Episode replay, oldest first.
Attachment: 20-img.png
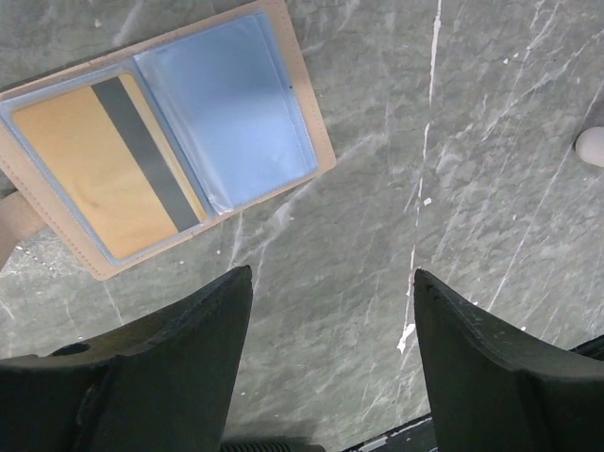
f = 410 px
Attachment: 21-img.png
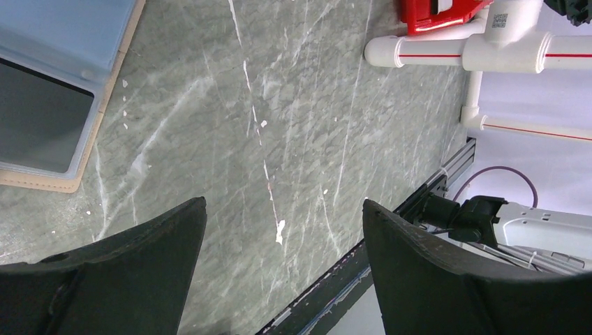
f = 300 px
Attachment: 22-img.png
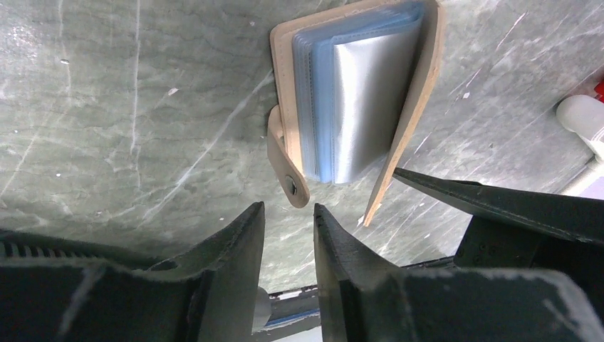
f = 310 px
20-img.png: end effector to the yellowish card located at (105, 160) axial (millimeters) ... 74
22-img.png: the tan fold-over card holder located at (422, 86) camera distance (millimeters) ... 153
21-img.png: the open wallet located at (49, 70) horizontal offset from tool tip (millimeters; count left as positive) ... +137
